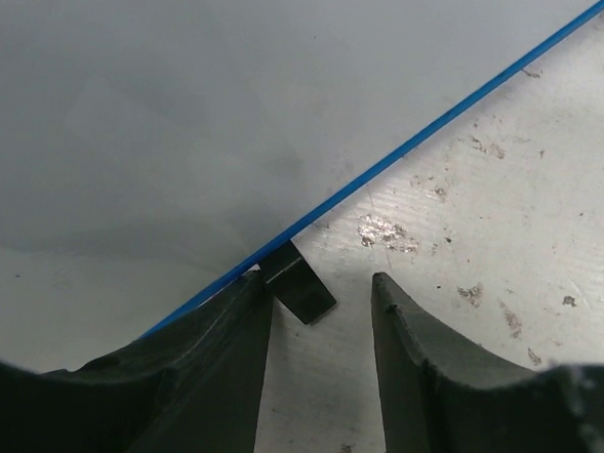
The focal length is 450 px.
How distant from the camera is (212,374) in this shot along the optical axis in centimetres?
8.5

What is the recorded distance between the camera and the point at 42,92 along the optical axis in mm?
173

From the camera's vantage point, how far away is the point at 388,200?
15.4 cm

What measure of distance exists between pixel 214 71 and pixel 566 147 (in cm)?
12.9

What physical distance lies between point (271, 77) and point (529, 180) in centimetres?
9.9

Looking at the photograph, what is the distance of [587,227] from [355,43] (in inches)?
4.09

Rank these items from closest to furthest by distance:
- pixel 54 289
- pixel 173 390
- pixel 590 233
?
pixel 173 390, pixel 590 233, pixel 54 289

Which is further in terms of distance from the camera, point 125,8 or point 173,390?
point 125,8

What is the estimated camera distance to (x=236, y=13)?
166 mm

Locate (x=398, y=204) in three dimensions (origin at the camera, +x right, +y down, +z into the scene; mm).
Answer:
(34, -8, 153)

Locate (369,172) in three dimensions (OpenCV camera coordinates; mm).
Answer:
(24, -19, 155)

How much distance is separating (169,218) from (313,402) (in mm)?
82

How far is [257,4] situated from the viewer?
166 mm

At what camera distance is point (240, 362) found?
4.24 inches

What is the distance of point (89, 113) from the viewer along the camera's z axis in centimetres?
17.0

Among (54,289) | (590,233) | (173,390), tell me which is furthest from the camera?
(54,289)

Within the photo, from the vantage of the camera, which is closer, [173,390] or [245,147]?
[173,390]

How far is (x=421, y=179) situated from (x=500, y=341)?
61 millimetres

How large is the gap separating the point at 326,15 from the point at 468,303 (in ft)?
0.377

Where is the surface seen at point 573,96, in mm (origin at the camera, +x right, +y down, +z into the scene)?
(96, -46, 149)

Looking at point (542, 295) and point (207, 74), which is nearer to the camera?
point (542, 295)

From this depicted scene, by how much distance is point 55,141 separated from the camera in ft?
0.558

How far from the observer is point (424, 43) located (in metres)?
0.157
